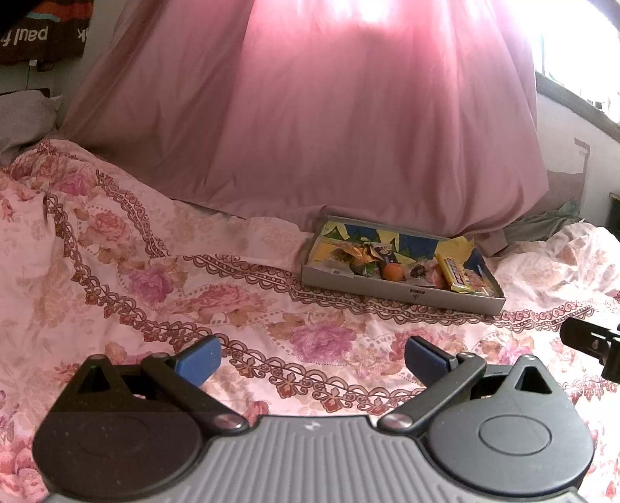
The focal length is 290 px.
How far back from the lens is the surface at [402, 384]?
Approx. 0.314 m.

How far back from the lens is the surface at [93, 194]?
Approx. 0.411 m.

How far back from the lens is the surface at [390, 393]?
Approx. 0.302 m.

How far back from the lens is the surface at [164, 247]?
Approx. 0.498 m.

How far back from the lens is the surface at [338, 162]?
Approx. 0.731 m.

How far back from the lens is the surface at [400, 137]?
Approx. 0.653 m.

